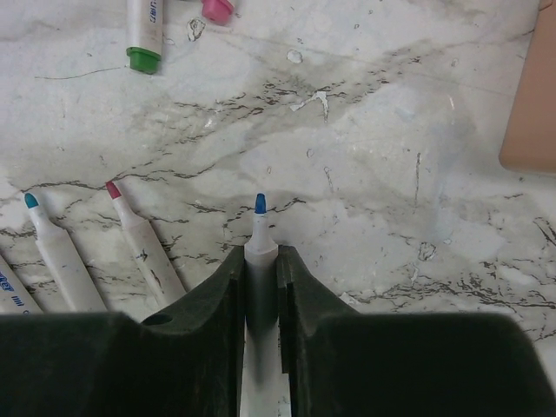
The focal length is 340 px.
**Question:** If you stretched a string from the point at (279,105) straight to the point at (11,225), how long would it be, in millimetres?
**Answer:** Close to 130 millimetres.

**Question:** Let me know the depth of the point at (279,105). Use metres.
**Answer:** 0.143 metres, roughly.

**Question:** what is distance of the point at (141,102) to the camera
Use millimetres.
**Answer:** Its depth is about 142 millimetres.

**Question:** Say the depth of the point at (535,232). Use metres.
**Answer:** That's 0.153 metres.

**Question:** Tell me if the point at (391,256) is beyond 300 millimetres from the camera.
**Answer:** No

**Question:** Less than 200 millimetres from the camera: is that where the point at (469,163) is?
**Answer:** Yes

